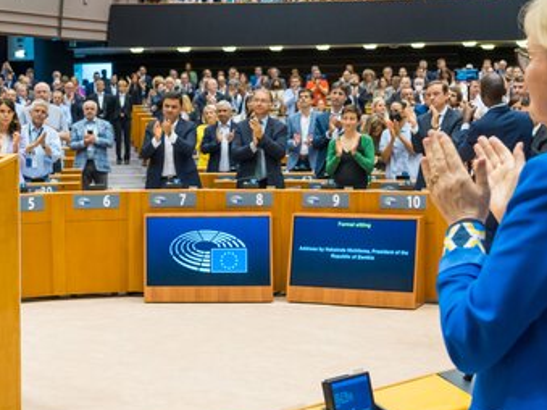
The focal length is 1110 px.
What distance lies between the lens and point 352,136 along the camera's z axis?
987cm

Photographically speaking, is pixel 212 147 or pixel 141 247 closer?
pixel 141 247

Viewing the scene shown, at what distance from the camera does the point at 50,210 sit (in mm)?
9210

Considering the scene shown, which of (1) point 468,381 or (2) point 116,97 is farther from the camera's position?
(2) point 116,97

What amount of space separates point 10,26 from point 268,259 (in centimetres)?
1605

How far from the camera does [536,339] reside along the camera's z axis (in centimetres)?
161

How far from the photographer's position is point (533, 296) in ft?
5.12

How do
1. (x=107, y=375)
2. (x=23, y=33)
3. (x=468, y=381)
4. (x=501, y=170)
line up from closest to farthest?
1. (x=501, y=170)
2. (x=468, y=381)
3. (x=107, y=375)
4. (x=23, y=33)

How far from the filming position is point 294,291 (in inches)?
370

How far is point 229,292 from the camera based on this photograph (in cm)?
927

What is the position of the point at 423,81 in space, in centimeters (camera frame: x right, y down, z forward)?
(250, -205, 1892)

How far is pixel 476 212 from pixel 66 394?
15.0 ft

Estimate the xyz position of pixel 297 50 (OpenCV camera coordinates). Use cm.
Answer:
(58, -378, 2773)

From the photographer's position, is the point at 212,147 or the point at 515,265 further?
the point at 212,147

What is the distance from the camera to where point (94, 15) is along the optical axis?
85.5ft

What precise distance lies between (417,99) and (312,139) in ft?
18.1

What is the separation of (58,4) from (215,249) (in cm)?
1701

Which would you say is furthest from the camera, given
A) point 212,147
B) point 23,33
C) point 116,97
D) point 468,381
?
point 23,33

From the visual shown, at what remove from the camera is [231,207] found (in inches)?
375

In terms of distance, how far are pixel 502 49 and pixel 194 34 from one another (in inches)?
285

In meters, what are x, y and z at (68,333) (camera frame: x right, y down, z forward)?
(-1.46, 0.91, 7.82)

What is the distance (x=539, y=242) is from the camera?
1563mm

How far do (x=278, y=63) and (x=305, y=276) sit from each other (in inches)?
736
